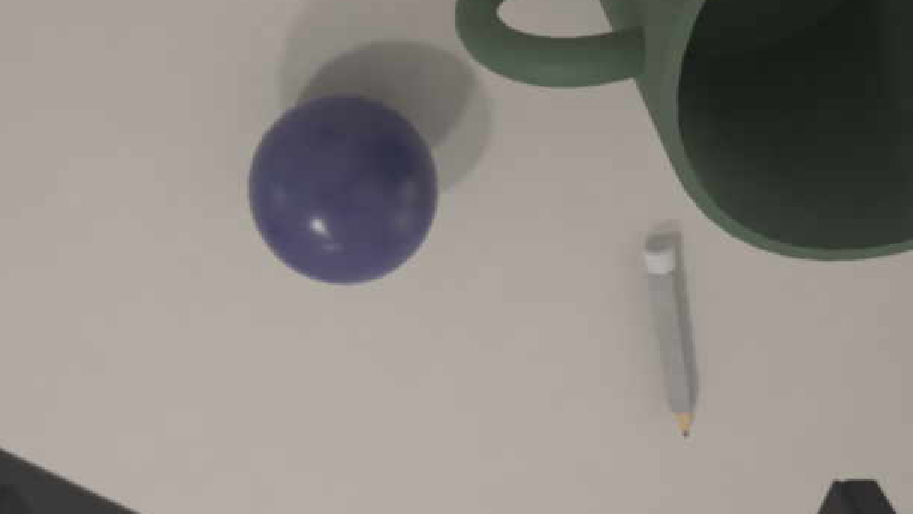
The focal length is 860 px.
**How much does the wrist need to advance for the fingertips to be even with the ball at <342, 189>?**
12.6cm

**How much does the wrist need to advance for the fingertips to be even with the point at <24, 14>?**
17.8cm

**How much does the wrist need to advance for the fingertips to be even with the mug at <751, 77>?**
15.9cm

